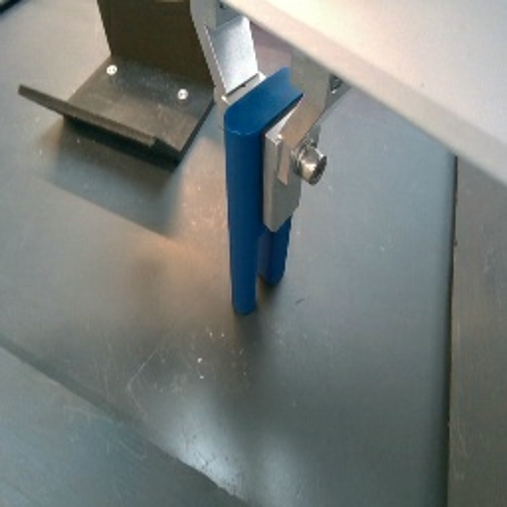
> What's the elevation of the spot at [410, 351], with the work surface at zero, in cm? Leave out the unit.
0.0
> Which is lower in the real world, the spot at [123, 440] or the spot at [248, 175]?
spot at [123, 440]
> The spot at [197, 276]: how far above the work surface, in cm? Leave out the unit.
0.0
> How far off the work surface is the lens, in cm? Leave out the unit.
17.3
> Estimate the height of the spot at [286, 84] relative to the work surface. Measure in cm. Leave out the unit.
9.7
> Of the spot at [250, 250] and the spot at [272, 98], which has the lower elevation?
spot at [250, 250]
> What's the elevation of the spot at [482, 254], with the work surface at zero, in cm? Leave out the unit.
2.0
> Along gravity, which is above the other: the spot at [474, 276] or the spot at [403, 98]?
spot at [403, 98]
